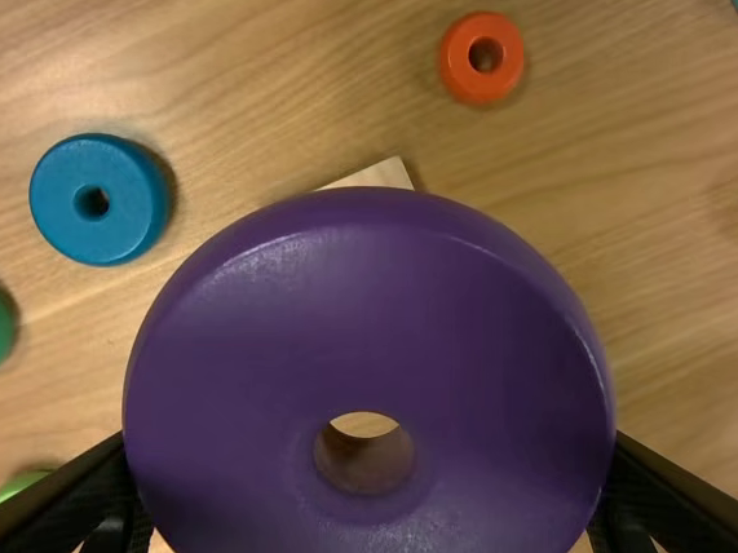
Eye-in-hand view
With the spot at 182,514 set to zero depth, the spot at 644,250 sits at 0.21 m.
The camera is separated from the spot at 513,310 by 0.07 m.
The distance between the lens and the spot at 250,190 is 0.27 m.
